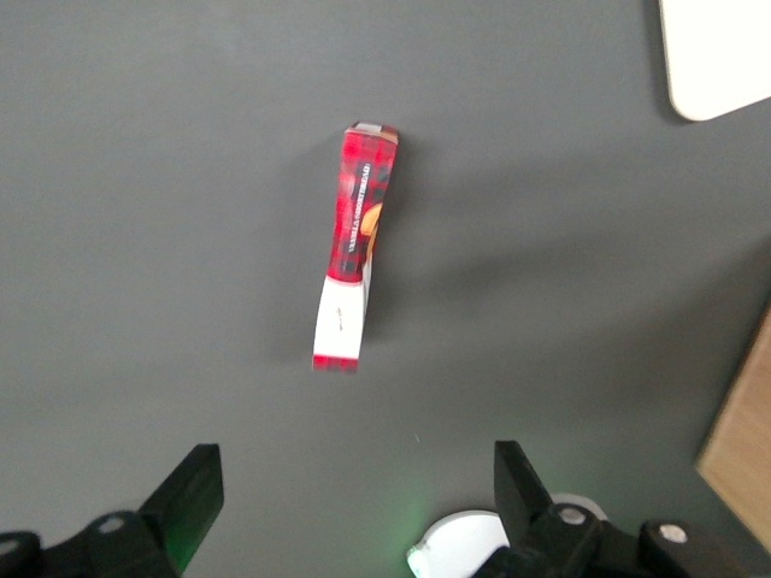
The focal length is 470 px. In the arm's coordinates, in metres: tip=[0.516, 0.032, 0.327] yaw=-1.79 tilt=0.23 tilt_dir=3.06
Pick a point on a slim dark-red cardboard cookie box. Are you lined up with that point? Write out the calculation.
Slim dark-red cardboard cookie box: at (349, 259)
Where the gripper would land: (362, 249)
Error right in the picture: about -0.011 m
Error up in the picture: about -0.007 m
Picture right, in the arm's axes = (cos(yaw), sin(yaw)) = (cos(-1.79), sin(-1.79)) = (-0.217, -0.976)
Picture up, in the arm's axes = (-sin(yaw), cos(yaw)) = (0.976, -0.217)
Move = error right * picture right + error up * picture up = -0.011 * (-0.217, -0.976) + (-0.007) * (0.976, -0.217) = (-0.004, 0.012) m
New position = tip + move = (0.516, 0.032) + (-0.004, 0.012) = (0.512, 0.044) m
Length of the move = sqrt((-0.004)^2 + 0.012^2) = 0.013 m
Lined up (within 0.02 m)? 0.013 < 0.02, so yes
